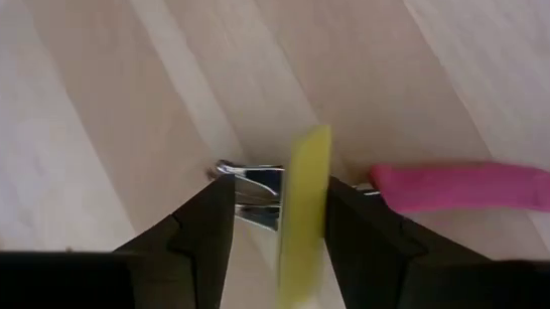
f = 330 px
you're the gripper. is the pink handle @ 469,187 less than 0.1 metres from your fingertips? Answer yes or no. Answer: Yes.
